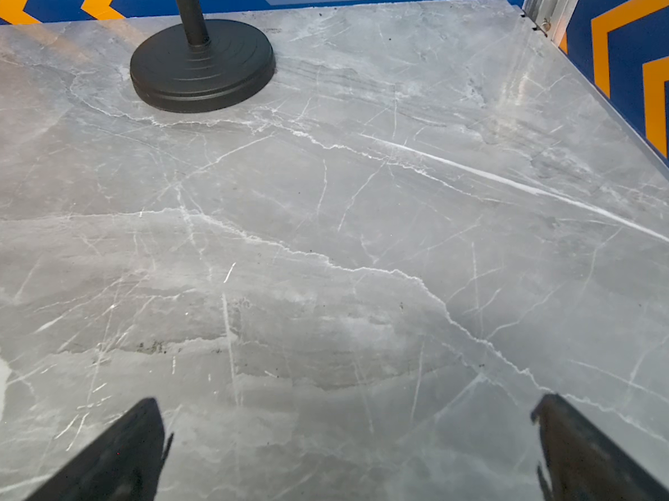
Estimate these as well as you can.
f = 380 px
Prompt: What planar nudge makes the fingers point straight at the round black stand seen at (204, 64)?
Response: left: 0.117 m; up: 0.046 m

Prompt: How far in the gripper's pointing direction does the round black stand seen at (204, 64) lie beyond the fingertips?
Response: 0.244 m

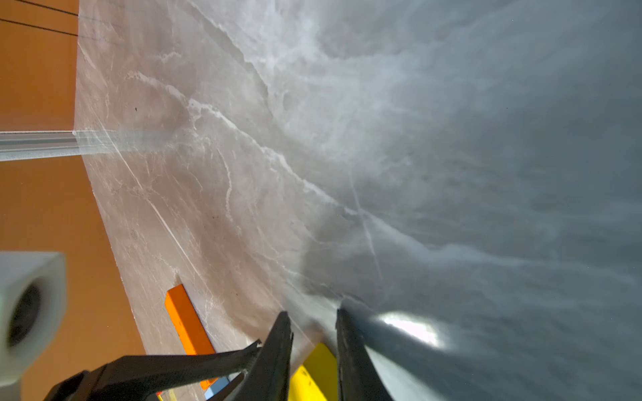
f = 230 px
Prompt: How far in the gripper's pointing direction does the orange block lie beyond the fingertips?
Response: 0.085 m

